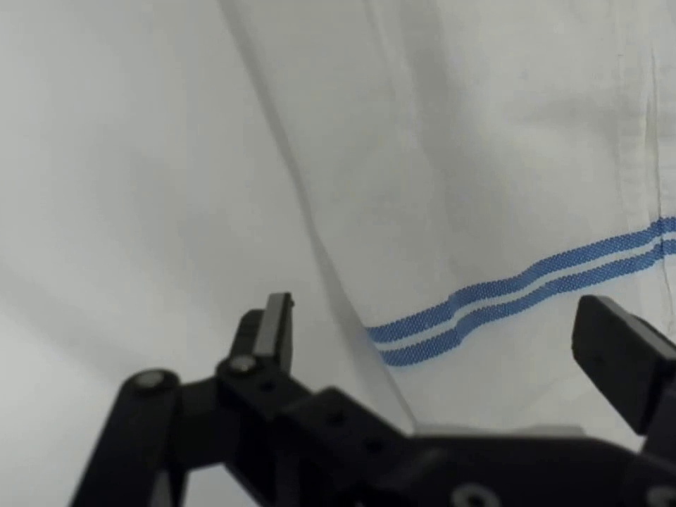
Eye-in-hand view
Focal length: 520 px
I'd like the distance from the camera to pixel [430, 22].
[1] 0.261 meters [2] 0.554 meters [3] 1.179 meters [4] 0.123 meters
1
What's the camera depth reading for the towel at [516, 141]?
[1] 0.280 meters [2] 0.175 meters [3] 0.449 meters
1
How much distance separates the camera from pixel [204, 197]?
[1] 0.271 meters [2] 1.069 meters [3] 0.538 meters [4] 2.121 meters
1
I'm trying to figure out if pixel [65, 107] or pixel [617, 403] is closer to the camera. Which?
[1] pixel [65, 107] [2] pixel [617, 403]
2
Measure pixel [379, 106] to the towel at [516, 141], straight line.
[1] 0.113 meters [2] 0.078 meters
2
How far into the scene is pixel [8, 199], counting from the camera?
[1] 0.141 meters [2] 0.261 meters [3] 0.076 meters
2
